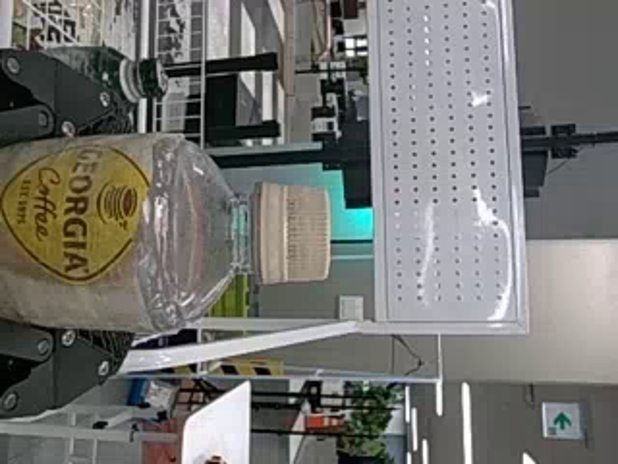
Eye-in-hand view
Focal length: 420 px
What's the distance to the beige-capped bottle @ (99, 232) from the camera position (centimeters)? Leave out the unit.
9.6
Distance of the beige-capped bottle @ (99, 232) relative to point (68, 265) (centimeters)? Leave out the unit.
1.1
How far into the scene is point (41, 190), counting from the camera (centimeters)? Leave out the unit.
9.8
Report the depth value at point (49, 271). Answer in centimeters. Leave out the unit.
9.8
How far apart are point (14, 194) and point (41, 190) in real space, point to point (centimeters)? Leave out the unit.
0.7
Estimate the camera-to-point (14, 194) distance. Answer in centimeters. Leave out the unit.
9.9
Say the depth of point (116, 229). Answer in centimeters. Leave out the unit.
9.6
